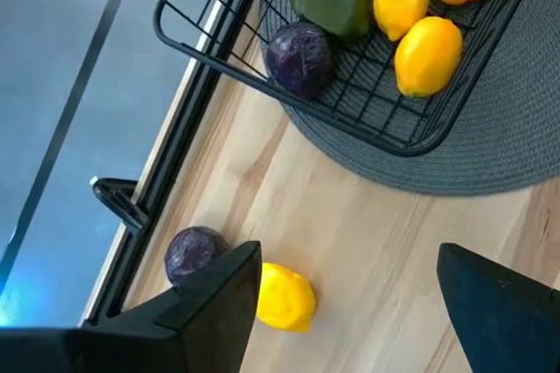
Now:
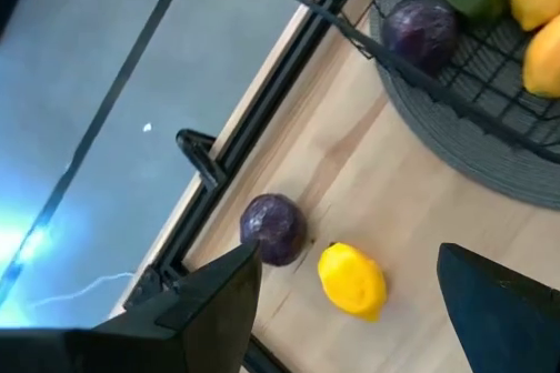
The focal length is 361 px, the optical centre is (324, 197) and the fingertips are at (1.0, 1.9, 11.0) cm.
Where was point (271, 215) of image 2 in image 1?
[191, 249]
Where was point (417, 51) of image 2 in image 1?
[297, 75]
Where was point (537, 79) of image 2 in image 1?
[406, 84]
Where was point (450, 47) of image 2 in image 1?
[328, 65]
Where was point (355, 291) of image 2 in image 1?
[281, 306]
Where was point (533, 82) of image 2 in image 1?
[404, 87]
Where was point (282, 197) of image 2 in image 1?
[203, 228]
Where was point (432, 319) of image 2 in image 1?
[361, 321]
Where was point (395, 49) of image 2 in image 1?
[278, 75]
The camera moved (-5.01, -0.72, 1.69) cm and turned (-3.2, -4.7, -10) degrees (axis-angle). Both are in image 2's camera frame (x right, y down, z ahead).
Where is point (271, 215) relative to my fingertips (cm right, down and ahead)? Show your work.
In image 1: (191, 249)
Lens distortion: small
Corrected for the turn = (191, 249) rotated by (3.2, 4.7, 10) degrees = (219, 207)
Parallax in x = 219 - 271 = -52 px
Pixels from centre = 219 - 324 = -105 px
Depth = (focal length × move right - pixels from centre × move ahead) / parallax = (361 × (-5.01) - (-105) × 1.69) / (-52) = (-1808.61 - (-177.45)) / (-52) = -1631.16 / (-52) = 31.4 cm
Right of the camera = (x - centre x) × depth / focal length = (271 - 324) × 31.4 / 361 = -4.6 cm
Down from the camera = (y - centre y) × depth / focal length = (215 - 197) × 31.4 / 361 = 1.6 cm
From the fingertips = (right, down, depth) - fingertips = (-4.6, 1.6, 31.4) - (1.0, 1.9, 11.0) = (-5.6, -0.3, 20.4) cm
Between the fingers? no
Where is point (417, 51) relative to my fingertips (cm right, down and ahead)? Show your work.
In image 1: (297, 75)
Lens distortion: small
Corrected for the turn = (297, 75) rotated by (3.2, 4.7, 10) degrees = (350, 52)
Parallax in x = 350 - 417 = -67 px
Pixels from centre = 350 - 324 = 26 px
Depth = (focal length × move right - pixels from centre × move ahead) / parallax = (361 × (-5.01) - 26 × 1.69) / (-67) = (-1808.61 - 43.94) / (-67) = -1852.55 / (-67) = 27.6 cm
Right of the camera = (x - centre x) × depth / focal length = (417 - 324) × 27.6 / 361 = 7.1 cm
Down from the camera = (y - centre y) × depth / focal length = (51 - 197) × 27.6 / 361 = -11.2 cm
From the fingertips = (right, down, depth) - fingertips = (7.1, -11.2, 27.6) - (1.0, 1.9, 11.0) = (6.1, -13.1, 16.6) cm
Between the fingers? no
